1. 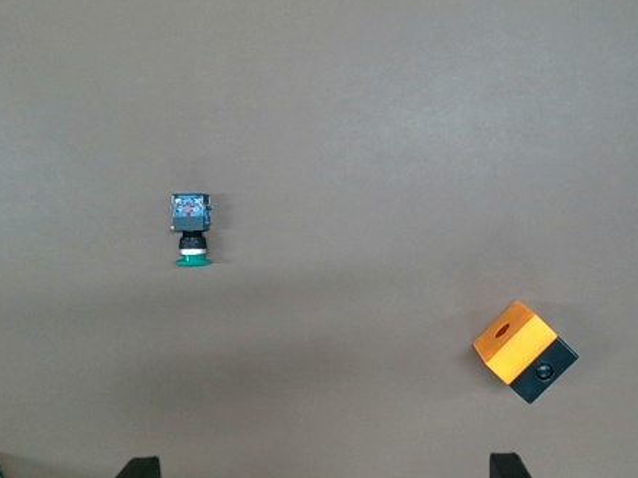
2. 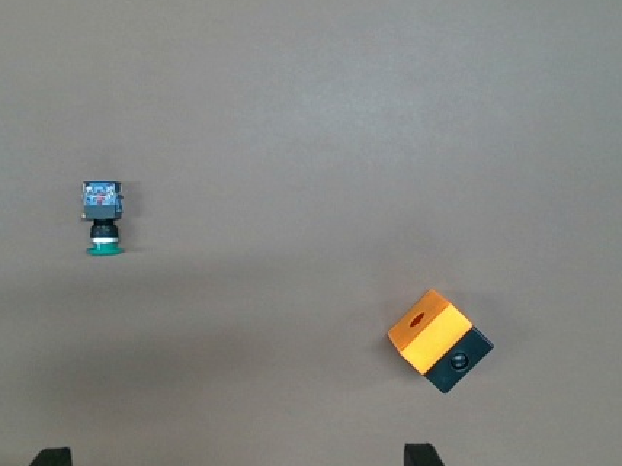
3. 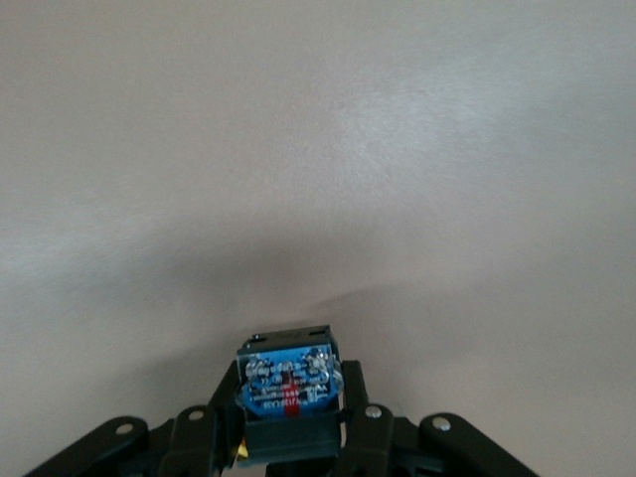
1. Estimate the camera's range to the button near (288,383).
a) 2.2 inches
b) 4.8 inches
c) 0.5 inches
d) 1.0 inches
b)
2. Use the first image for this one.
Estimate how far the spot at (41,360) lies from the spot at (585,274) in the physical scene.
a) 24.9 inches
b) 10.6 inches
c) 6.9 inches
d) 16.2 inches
a)
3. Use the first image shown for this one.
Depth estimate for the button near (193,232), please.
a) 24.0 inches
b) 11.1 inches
a)
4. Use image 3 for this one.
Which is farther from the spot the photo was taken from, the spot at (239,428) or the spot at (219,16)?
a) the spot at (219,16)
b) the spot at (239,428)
a)
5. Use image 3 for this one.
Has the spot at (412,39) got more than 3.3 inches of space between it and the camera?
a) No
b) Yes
b)
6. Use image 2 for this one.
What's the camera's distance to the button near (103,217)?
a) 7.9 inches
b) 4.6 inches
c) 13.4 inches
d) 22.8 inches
d)
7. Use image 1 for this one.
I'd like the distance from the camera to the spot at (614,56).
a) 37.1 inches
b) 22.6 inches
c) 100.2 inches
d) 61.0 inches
b)
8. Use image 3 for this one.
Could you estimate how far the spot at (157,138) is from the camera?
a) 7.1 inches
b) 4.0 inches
a)
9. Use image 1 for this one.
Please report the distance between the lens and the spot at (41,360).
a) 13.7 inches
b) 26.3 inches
b)
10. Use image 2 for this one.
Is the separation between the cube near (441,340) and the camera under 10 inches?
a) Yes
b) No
b)
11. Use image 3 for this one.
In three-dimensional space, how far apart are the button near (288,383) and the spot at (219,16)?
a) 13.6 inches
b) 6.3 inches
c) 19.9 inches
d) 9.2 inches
b)
